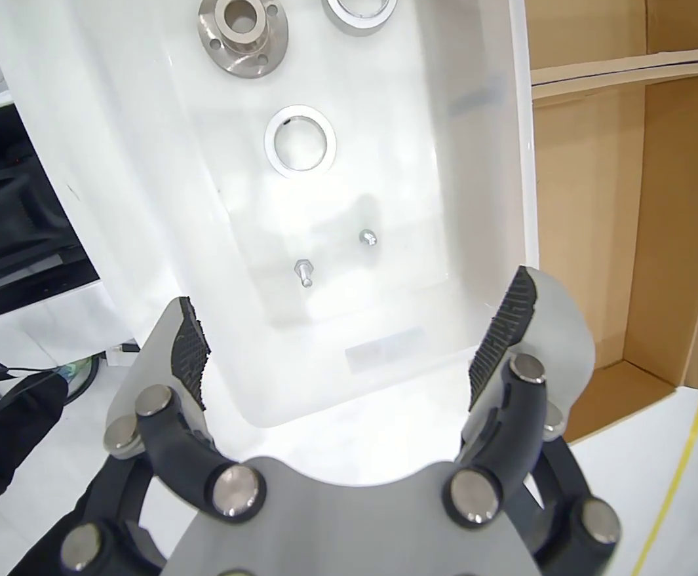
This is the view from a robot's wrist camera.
(1) Compute the depth of the surface at (562, 307) in camera coordinates.
A) 29 centimeters B) 52 centimeters C) 9 centimeters D) 16 centimeters
Solution: C
(2) Quick check: how far is the flange located at (244, 26) from the surface at (265, 134)?
A) 10 centimeters B) 6 centimeters
Solution: B
(3) Camera distance of the flange located at (244, 26)?
A) 30 centimeters B) 79 centimeters C) 48 centimeters D) 18 centimeters
Solution: D
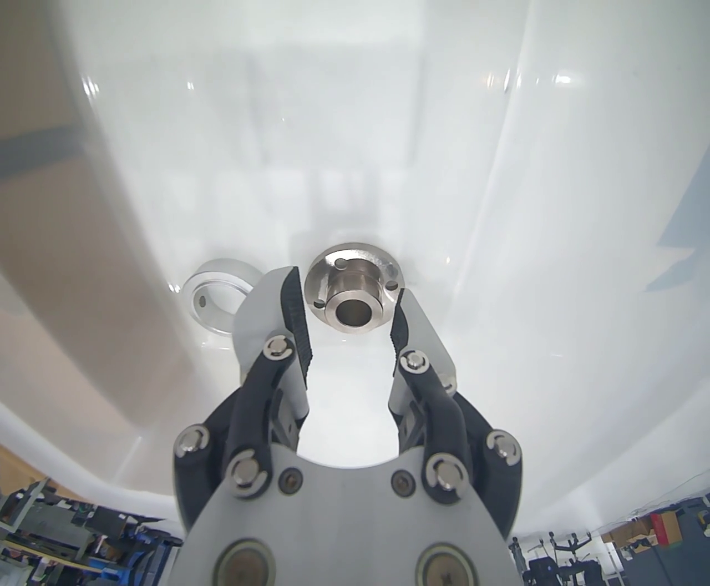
(4) Compute the depth of the silver flanged metal hub located at (356, 276) in camera coordinates.
A) 27 centimeters B) 6 centimeters C) 13 centimeters
Solution: C
(5) Quick check: how far is the silver flanged metal hub located at (356, 276) from the surface at (358, 292)? Round it.
Solution: 1 centimeter.
(6) Camera distance of the surface at (447, 387)?
A) 28 centimeters B) 15 centimeters C) 8 centimeters
Solution: C
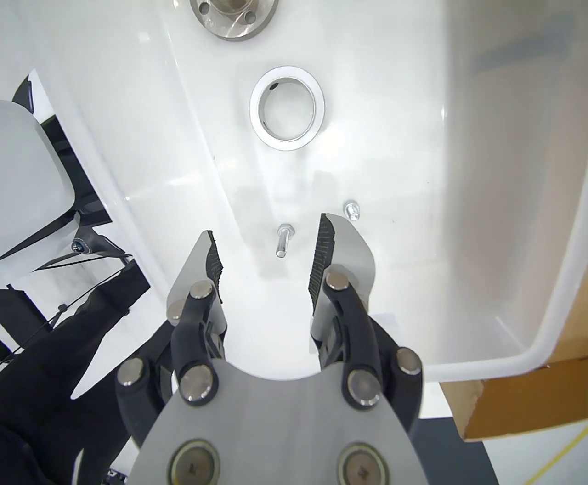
(7) Compute the depth of the hex bolt located at (282, 239) in camera coordinates.
A) 27 centimeters B) 9 centimeters C) 19 centimeters D) 13 centimeters
Solution: C
(8) Quick check: how far is the surface at (423, 235) from the smaller bolt located at (351, 210)?
A) 6 centimeters B) 11 centimeters
Solution: A
(9) Camera distance of the smaller bolt located at (351, 210)?
A) 12 centimeters B) 25 centimeters C) 17 centimeters
Solution: C
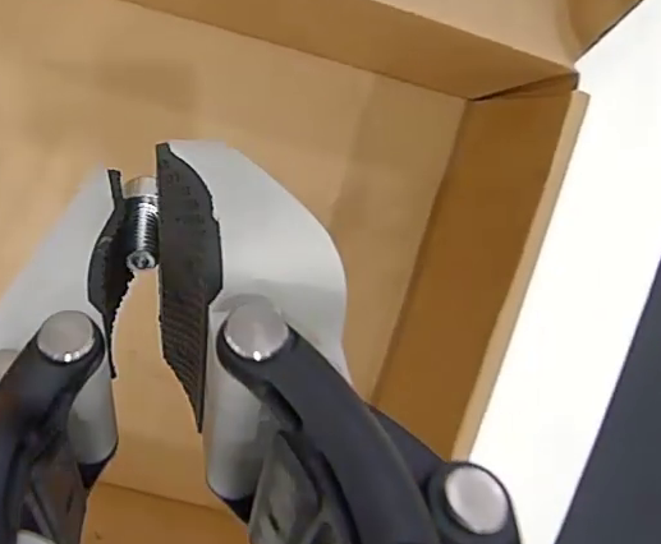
(10) Compute the depth of the surface at (567, 185) in camera coordinates.
A) 29 centimeters B) 14 centimeters
Solution: A
(11) Quick check: how far is the surface at (567, 185) from the surface at (266, 344)?
A) 23 centimeters B) 38 centimeters
Solution: A
(12) Camera distance of the surface at (519, 268)?
A) 42 centimeters B) 84 centimeters C) 11 centimeters D) 21 centimeters
Solution: D
